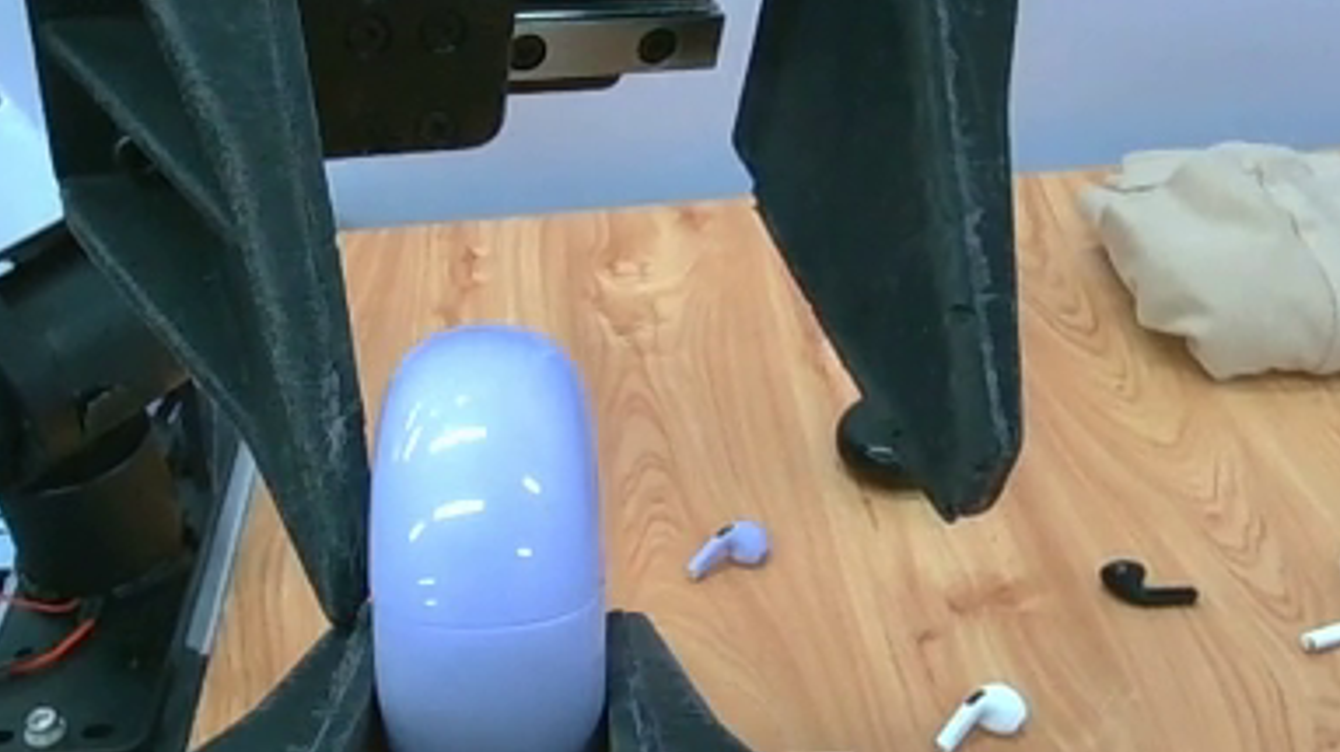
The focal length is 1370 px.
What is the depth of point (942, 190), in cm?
14.5
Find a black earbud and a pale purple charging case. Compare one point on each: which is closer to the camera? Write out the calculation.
Black earbud: pixel (1124, 575), depth: about 48.0 cm
Pale purple charging case: pixel (488, 480), depth: about 11.4 cm
Comparison: 11.4 < 48.0
Answer: pale purple charging case
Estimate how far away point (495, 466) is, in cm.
11.5
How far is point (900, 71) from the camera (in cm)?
14.9
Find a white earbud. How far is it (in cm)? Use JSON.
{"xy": [995, 708], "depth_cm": 43.6}
